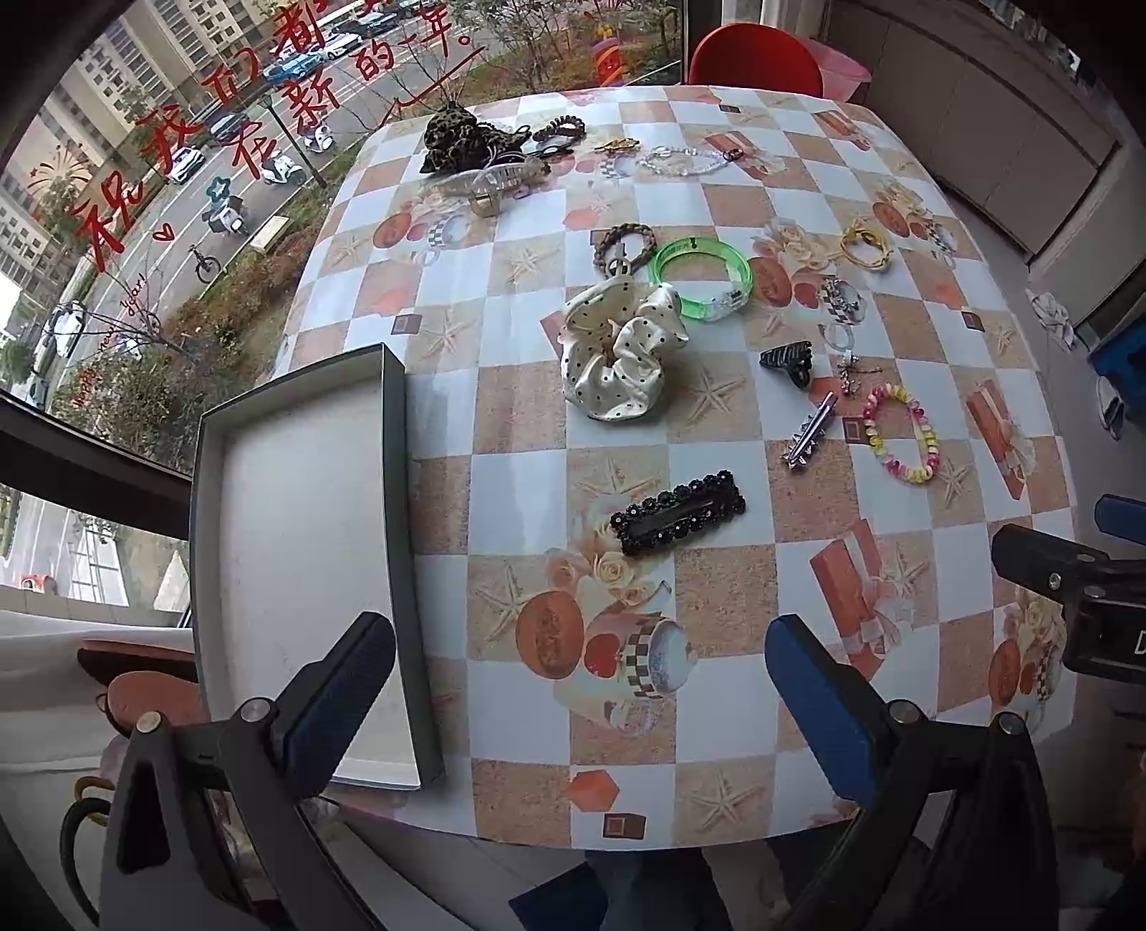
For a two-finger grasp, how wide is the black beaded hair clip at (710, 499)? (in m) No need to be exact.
0.03 metres

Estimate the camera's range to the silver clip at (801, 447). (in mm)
260 millimetres

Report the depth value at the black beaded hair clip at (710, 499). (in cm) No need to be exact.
26 centimetres

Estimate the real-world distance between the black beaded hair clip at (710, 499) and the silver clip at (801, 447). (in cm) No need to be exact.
7 centimetres

